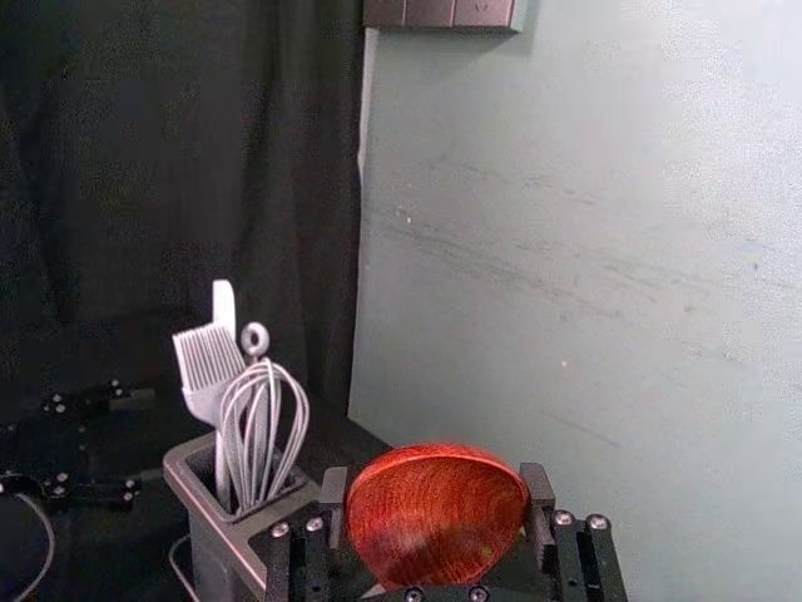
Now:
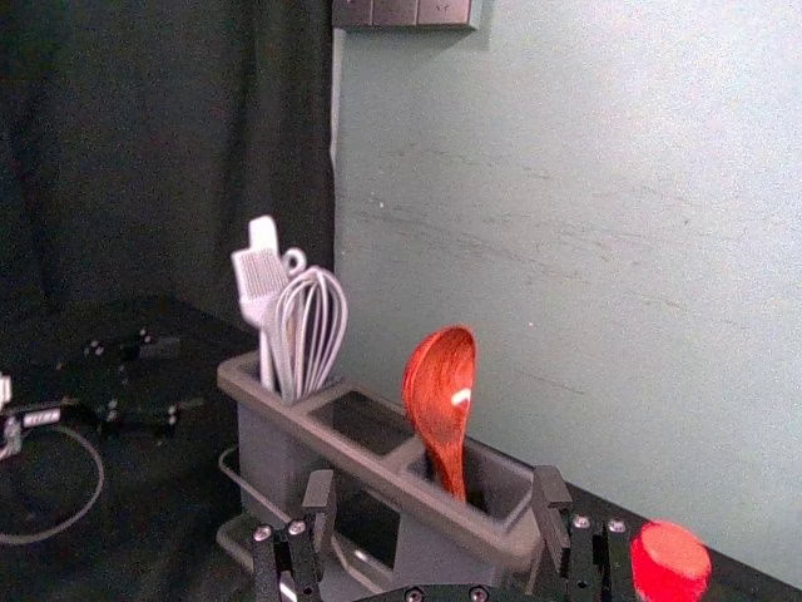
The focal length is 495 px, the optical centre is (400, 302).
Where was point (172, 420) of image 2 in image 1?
[127, 496]
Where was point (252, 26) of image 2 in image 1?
[277, 26]
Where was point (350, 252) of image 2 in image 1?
[375, 267]
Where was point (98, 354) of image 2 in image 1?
[59, 411]
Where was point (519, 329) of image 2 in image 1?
[550, 367]
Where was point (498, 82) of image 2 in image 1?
[541, 92]
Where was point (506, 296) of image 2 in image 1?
[538, 330]
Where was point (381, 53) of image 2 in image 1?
[415, 55]
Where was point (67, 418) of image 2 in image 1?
[14, 488]
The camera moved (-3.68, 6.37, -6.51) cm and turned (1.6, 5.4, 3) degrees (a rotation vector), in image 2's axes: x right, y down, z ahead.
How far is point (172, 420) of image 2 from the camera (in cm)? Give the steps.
In image 1: (127, 496)
Lens distortion: small
With the camera's turn undone = (127, 496) rotated by (-1.6, -5.4, -3) degrees = (71, 541)
Shift in y = 541 - 420 = 121 px
Pixels from centre = 541 - 302 = 239 px
Depth = (focal length · move down - pixels from centre · move ahead) / shift = (495 · 6.37 - 239 · (-6.51)) / 121 = (3153.15 - (-1555.89)) / 121 = 4709.04 / 121 = 38.9 cm
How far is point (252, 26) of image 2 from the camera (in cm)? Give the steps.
In image 1: (277, 26)
Lens distortion: small
With the camera's turn undone = (277, 26) rotated by (-1.6, -5.4, -3) degrees = (214, 44)
Shift in x = 214 - 252 = -38 px
Pixels from centre = 214 - 400 = -186 px
Depth = (focal length · move right - pixels from centre · move ahead) / shift = (495 · (-3.68) - (-186) · (-6.51)) / (-38) = (-1821.6 - 1210.86) / (-38) = -3032.46 / (-38) = 79.8 cm
